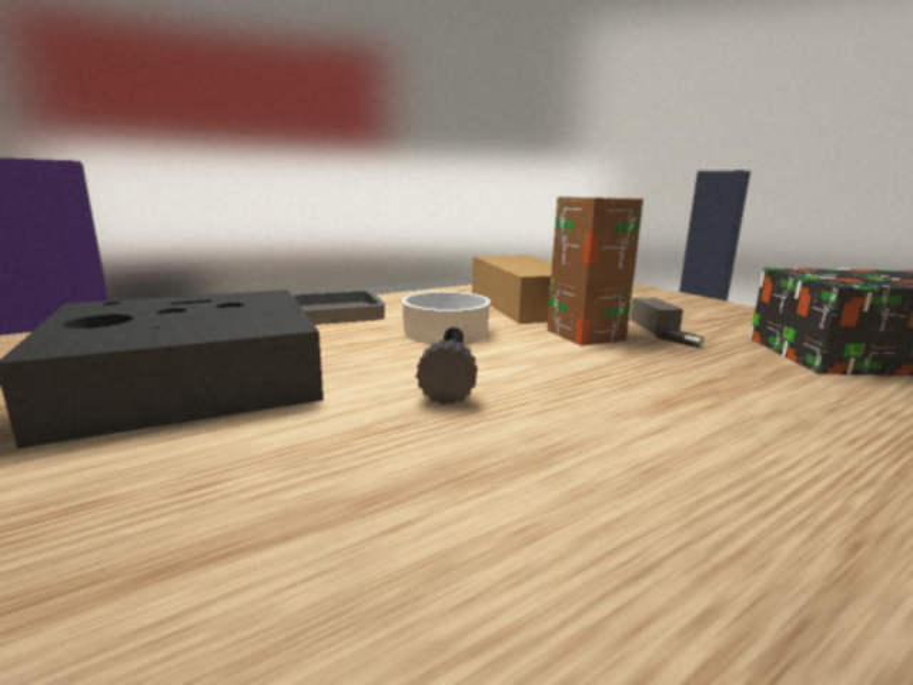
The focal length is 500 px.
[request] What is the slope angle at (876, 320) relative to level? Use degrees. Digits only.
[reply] 90
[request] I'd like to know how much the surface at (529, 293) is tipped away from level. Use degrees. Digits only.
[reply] 90
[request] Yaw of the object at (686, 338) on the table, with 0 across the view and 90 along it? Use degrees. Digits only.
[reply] 50
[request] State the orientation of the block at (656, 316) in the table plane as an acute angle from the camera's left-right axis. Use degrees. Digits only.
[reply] 83
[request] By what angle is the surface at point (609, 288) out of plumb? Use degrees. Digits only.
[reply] 0
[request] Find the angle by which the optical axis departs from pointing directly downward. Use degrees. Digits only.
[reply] 73
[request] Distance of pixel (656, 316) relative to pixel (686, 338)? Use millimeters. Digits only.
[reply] 54
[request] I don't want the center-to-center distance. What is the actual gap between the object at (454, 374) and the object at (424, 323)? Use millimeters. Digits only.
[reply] 42
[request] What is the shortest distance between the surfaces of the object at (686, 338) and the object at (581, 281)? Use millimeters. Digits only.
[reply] 37
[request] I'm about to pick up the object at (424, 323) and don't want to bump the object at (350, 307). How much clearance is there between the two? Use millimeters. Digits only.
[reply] 51
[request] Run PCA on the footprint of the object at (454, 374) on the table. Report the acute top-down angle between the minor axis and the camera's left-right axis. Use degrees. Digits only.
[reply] 2
